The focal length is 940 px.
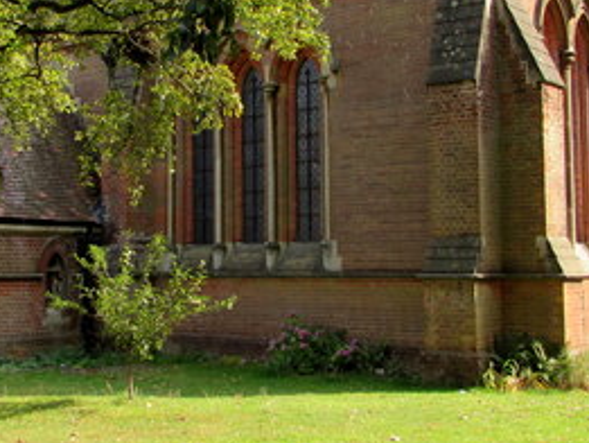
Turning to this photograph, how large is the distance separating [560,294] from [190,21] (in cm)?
1216

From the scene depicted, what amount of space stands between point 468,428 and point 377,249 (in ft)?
19.1

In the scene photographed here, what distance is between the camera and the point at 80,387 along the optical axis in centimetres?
1503

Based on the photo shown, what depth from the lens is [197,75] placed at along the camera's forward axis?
11824mm

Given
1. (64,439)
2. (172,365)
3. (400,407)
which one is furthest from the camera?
(172,365)

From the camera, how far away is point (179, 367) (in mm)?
17960

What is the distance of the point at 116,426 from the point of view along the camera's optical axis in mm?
11347

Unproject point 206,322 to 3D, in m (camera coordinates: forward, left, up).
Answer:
(18.96, 1.79, -2.01)

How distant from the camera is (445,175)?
15294 mm

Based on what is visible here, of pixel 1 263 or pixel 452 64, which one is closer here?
pixel 452 64

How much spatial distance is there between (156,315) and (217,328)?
557 cm

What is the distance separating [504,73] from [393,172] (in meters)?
2.53

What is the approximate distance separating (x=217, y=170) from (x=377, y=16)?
4.70 meters

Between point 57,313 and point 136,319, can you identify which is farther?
point 57,313

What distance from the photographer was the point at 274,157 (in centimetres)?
1843

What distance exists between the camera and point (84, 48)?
11.2m

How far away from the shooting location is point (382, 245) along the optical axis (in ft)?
54.5

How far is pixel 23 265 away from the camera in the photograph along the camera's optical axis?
18.7 meters

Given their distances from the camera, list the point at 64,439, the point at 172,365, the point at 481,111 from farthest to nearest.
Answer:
1. the point at 172,365
2. the point at 481,111
3. the point at 64,439

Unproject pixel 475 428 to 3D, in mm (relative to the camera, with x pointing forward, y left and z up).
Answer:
(11186, -2081, -2385)

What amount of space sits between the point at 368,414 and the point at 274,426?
1482 mm

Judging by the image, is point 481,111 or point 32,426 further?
point 481,111

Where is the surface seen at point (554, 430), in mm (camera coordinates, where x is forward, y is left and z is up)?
(11176, -2980, -2396)
